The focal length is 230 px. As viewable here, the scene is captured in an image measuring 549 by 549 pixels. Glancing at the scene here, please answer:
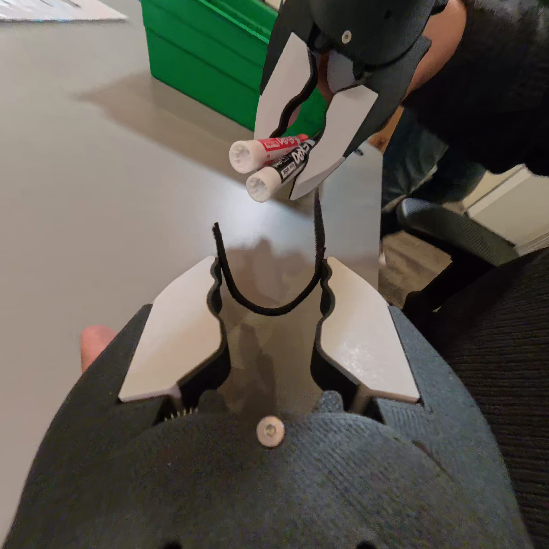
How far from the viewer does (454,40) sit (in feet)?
0.575

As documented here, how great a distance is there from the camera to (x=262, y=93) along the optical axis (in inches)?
6.89

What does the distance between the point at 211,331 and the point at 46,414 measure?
110 mm

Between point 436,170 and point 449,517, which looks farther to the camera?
point 436,170

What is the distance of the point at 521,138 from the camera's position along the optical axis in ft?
0.808

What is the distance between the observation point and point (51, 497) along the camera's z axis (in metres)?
0.044

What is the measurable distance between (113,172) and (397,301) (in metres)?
1.512

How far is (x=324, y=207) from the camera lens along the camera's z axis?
31.3 cm

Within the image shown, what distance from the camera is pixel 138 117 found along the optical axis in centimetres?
26.9

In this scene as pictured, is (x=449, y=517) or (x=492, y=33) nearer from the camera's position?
(x=449, y=517)

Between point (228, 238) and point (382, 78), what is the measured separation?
0.163m

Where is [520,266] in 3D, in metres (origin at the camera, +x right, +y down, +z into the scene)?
(0.247, -0.008, 0.231)

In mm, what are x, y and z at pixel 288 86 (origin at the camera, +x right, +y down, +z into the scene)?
(10, -136, 167)

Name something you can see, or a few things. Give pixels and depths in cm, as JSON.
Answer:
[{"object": "black marker", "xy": [276, 175], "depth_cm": 15.2}, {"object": "green bin", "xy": [202, 53], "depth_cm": 29.0}, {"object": "white sheet", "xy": [44, 12], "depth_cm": 31.3}, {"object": "pale table", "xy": [89, 178], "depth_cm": 19.9}, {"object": "black strap", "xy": [267, 310], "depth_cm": 14.5}, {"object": "black office chair", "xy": [445, 231], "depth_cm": 30.6}]

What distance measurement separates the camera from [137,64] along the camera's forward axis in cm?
33.3

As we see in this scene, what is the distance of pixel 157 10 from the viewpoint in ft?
0.883

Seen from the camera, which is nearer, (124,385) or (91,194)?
(124,385)

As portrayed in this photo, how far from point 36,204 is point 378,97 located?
0.252m
